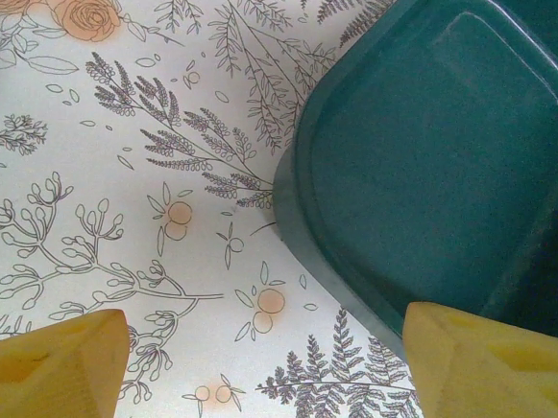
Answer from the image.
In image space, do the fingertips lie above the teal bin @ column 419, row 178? no
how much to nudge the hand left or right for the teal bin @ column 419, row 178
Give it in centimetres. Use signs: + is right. 8.5
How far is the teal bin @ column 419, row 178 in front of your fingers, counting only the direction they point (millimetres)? 116
